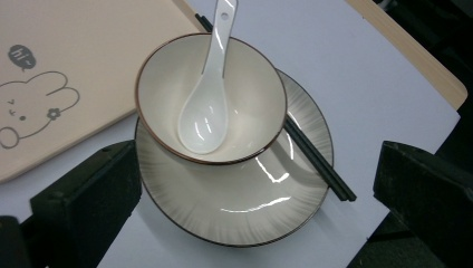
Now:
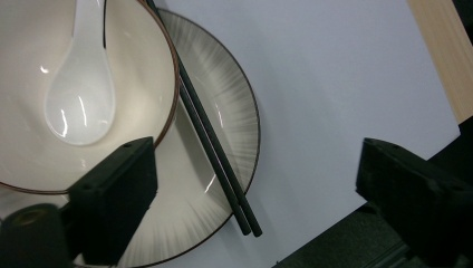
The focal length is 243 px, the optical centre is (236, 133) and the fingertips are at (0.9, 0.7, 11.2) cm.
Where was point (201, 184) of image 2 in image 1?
[292, 177]
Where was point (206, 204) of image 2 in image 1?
[303, 190]
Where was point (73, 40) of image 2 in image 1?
[202, 76]
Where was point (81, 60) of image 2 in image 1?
[206, 91]
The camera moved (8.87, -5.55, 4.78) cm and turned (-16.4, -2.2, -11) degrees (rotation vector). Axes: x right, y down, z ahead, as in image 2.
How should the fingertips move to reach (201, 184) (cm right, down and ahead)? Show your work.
Same point in image 1: (292, 177)
Lens distortion: small
With the camera's turn undone = (292, 177) rotated by (16.4, 2.2, 11) degrees = (298, 118)
Disparity in x = 298 - 201 = 97 px
Pixels from centre = 298 - 236 = 62 px
Depth = (focal length * move right - pixels from centre * move ahead) / disparity = (243 * 8.87 - 62 * 4.78) / 97 = (2155.41 - 296.36) / 97 = 1859.05 / 97 = 19.2 cm
Right of the camera = (x - centre x) * depth / focal length = (201 - 236) * 19.2 / 243 = -2.8 cm
Down from the camera = (y - centre y) * depth / focal length = (184 - 133) * 19.2 / 243 = 4.0 cm
From the fingertips = (right, down, depth) - fingertips = (-2.8, 4.0, 19.2) - (0.9, 0.7, 11.2) = (-3.7, 3.3, 8.0) cm
Is that point where the fingertips would close? no
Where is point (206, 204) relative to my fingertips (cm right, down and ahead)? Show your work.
Same point in image 1: (303, 190)
Lens distortion: small
With the camera's turn undone = (303, 190) rotated by (16.4, 2.2, 11) degrees = (306, 132)
Disparity in x = 306 - 206 = 100 px
Pixels from centre = 306 - 236 = 70 px
Depth = (focal length * move right - pixels from centre * move ahead) / disparity = (243 * 8.87 - 70 * 4.78) / 100 = (2155.41 - 334.6) / 100 = 1820.81 / 100 = 18.2 cm
Right of the camera = (x - centre x) * depth / focal length = (206 - 236) * 18.2 / 243 = -2.2 cm
Down from the camera = (y - centre y) * depth / focal length = (204 - 133) * 18.2 / 243 = 5.3 cm
From the fingertips = (right, down, depth) - fingertips = (-2.2, 5.3, 18.2) - (0.9, 0.7, 11.2) = (-3.1, 4.6, 7.0) cm
Is that point where the fingertips would close? no
